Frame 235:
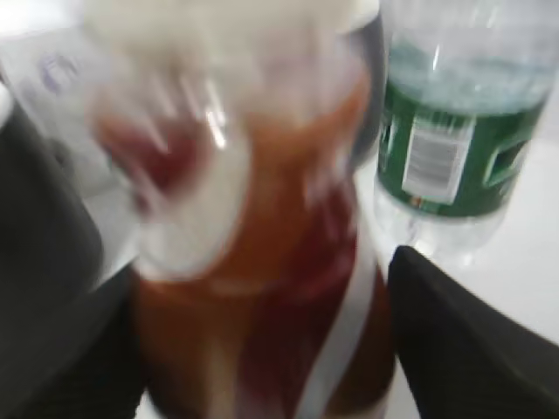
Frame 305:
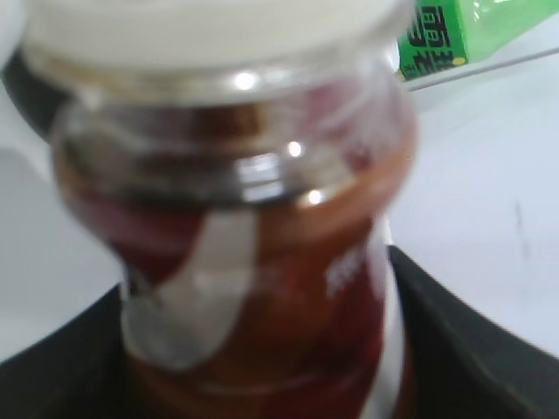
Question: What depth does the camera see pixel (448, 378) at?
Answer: About 7.4 cm.

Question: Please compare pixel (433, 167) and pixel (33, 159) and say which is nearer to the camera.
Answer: Pixel (33, 159).

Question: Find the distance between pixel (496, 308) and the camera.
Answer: About 28.8 cm.

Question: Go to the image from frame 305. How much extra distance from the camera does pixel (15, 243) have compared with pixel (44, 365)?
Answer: About 9.0 cm.

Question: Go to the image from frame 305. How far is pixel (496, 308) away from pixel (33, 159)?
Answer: About 28.3 cm.

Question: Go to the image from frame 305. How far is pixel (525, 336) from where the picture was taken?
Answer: About 27.4 cm.

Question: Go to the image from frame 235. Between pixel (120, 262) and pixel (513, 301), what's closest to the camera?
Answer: Pixel (513, 301).

